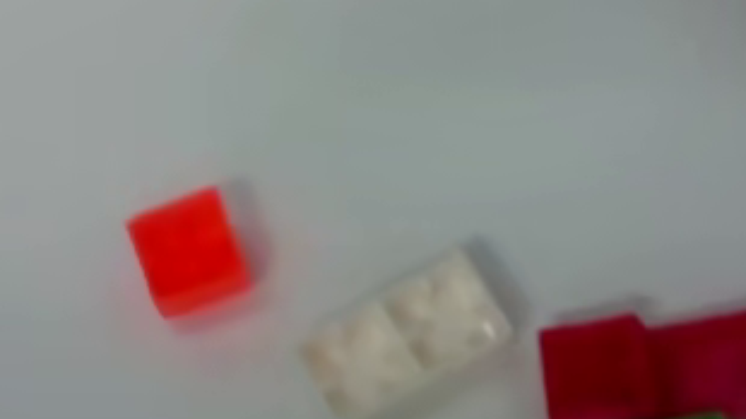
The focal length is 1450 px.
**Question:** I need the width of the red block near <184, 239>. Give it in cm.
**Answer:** About 1.6 cm

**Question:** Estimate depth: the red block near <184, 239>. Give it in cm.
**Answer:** About 23.8 cm

